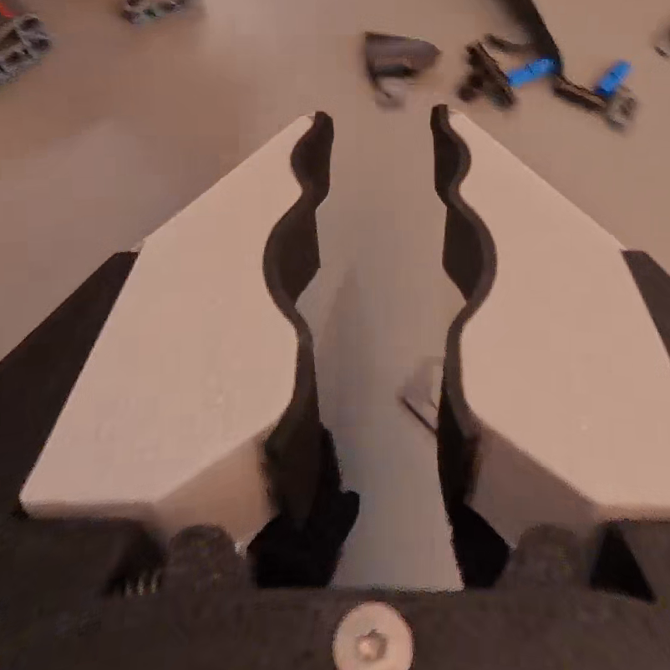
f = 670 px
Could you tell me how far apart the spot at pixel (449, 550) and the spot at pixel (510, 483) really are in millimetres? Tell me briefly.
approx 124 millimetres

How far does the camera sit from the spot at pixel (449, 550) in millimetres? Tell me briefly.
Close to 190 millimetres.

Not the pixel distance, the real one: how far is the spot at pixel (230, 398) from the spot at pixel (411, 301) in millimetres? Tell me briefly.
My estimate is 122 millimetres.

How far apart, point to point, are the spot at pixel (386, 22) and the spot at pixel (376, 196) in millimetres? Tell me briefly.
Best guess: 58 millimetres.

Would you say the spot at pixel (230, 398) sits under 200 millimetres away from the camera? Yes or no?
yes

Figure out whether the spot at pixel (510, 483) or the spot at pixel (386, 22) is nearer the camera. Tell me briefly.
The spot at pixel (510, 483) is in front.

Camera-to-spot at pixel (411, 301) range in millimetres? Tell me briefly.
Somewhere near 192 millimetres.

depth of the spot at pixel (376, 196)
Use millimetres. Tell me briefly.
The depth is 193 millimetres.

